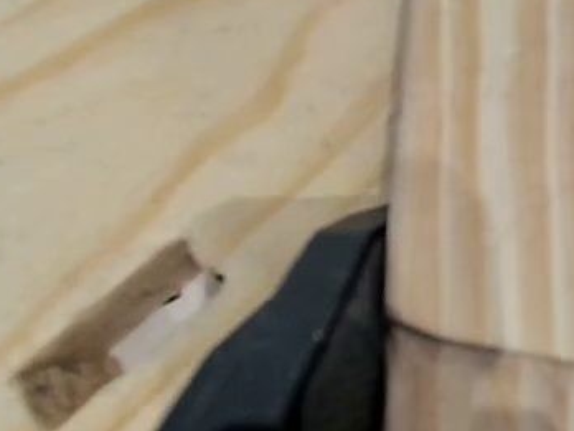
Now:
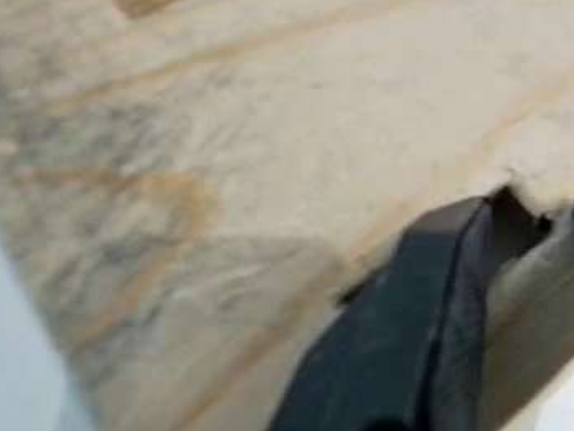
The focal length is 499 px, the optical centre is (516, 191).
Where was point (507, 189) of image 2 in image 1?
moved
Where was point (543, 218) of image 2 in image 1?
moved
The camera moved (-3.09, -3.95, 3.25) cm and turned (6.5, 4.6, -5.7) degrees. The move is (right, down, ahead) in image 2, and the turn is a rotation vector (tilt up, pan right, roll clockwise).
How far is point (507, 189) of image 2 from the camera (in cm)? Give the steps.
Match in image 1: it moved, so can't triangulate
Estimated depth ≈ 10.4 cm
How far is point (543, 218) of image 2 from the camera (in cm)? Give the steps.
Match in image 1: it moved, so can't triangulate
Estimated depth ≈ 10.3 cm
